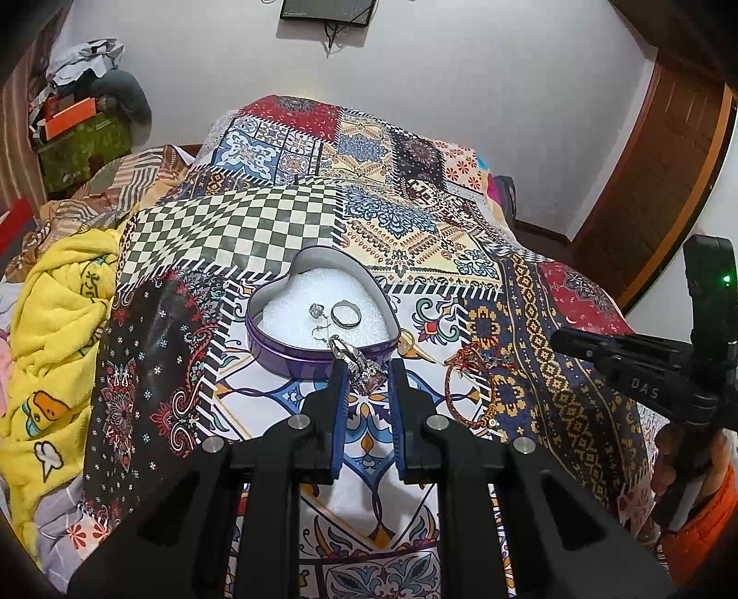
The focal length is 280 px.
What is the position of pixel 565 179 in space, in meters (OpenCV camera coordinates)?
(1.372, -0.832, 1.518)

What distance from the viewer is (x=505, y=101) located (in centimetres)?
114.7

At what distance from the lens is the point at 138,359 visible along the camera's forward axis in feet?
0.521

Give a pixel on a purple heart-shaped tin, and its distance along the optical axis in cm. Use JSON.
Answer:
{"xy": [295, 357], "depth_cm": 16.1}

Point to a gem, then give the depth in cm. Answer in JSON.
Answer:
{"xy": [358, 364], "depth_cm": 13.6}

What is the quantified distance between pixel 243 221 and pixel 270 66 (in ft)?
4.231

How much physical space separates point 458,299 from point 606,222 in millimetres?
2133

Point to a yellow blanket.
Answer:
[60, 323]

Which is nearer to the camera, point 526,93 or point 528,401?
point 528,401

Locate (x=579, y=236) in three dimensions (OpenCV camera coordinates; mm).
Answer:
(1651, -483, 1757)

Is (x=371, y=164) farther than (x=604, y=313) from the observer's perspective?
Yes

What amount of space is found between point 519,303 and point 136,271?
0.408 m

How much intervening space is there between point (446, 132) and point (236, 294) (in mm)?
1507

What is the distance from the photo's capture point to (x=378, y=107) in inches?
46.85

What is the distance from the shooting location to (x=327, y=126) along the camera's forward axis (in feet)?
1.951

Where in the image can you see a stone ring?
(316,310)

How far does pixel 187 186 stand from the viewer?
1.201 feet

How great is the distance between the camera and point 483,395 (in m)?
0.203

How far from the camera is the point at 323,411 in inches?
3.36

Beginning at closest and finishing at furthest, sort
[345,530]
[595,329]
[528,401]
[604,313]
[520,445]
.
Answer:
[520,445], [345,530], [528,401], [595,329], [604,313]

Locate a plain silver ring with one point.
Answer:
(346, 314)

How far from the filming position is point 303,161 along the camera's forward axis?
0.528m
